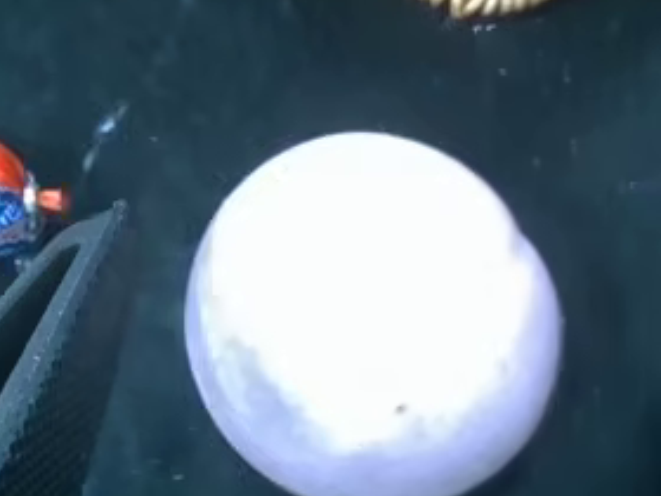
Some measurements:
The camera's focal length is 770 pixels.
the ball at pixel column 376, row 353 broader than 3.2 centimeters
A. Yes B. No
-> A.
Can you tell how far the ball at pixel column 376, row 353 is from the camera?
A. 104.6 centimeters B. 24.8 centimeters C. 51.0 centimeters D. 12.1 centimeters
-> D.
